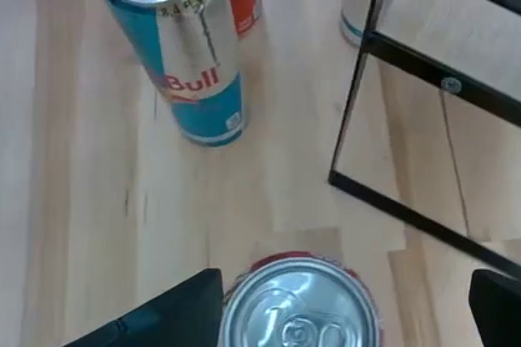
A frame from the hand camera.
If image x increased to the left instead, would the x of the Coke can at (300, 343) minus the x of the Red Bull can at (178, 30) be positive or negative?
Negative

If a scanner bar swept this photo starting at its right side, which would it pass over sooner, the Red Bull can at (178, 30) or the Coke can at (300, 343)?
The Coke can

